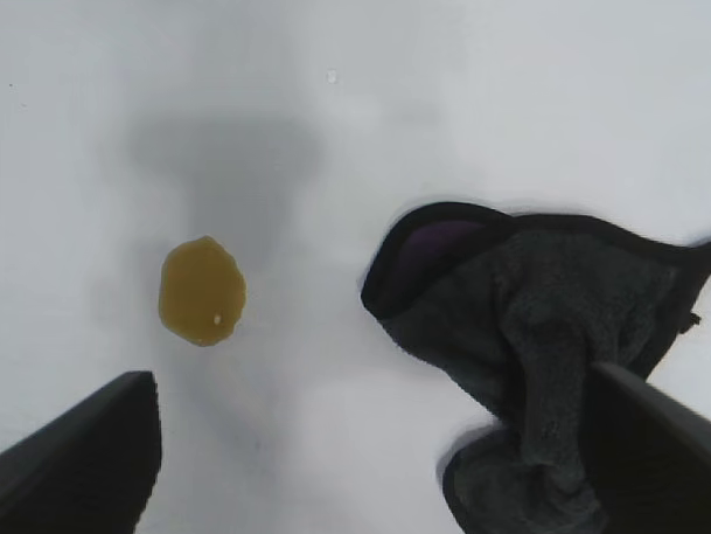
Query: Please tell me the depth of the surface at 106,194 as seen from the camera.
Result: 326 mm
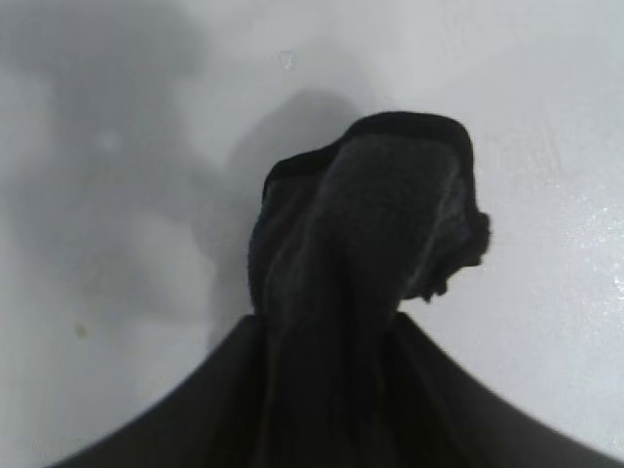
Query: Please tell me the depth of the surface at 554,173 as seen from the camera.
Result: 198 mm
